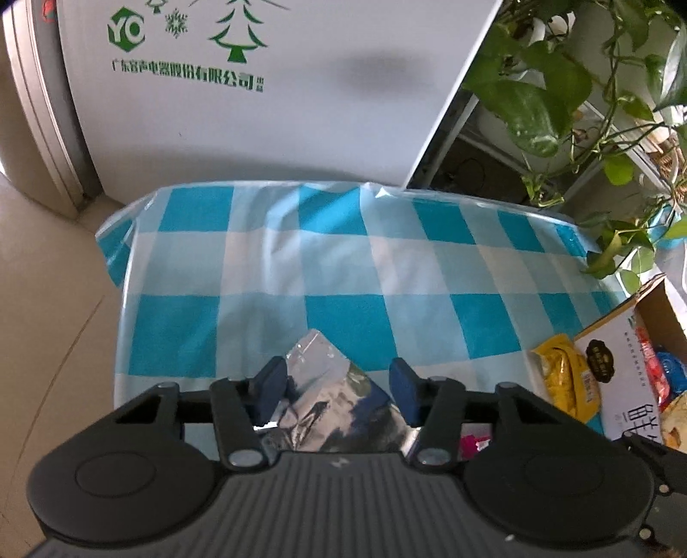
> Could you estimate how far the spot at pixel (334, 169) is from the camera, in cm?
29.7cm
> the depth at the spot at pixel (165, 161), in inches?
14.2in
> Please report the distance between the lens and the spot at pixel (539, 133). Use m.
0.157m
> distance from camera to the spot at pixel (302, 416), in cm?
12.8cm
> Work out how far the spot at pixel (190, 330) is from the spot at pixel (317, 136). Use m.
0.203m
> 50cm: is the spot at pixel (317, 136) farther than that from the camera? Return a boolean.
false
